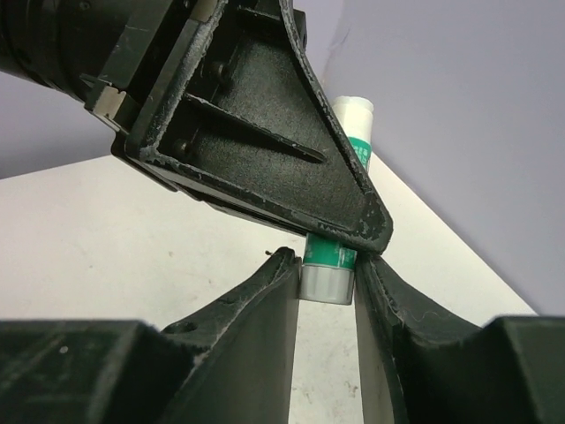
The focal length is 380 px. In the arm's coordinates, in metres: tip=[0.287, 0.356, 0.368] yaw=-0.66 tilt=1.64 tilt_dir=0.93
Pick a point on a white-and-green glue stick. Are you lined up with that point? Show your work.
White-and-green glue stick: pixel (327, 278)
Where the gripper would land if it went straight down: (325, 258)
Error right in the image ≈ -0.002 m
Error up in the image ≈ -0.017 m
Image right, in the arm's axes = (cos(yaw), sin(yaw)) = (cos(-0.66), sin(-0.66)) = (0.790, -0.613)
Image up, in the arm's axes = (-sin(yaw), cos(yaw)) = (0.613, 0.790)
Move = error right × image right + error up × image up = -0.002 × (0.790, -0.613) + (-0.017) × (0.613, 0.790) = (-0.012, -0.012) m
New position = tip + move = (0.287, 0.356) + (-0.012, -0.012) = (0.275, 0.344) m
Distance to move = √((-0.012)² + (-0.012)²) = 0.017 m
Lined up (within 0.02 m)? 0.017 < 0.02, so yes
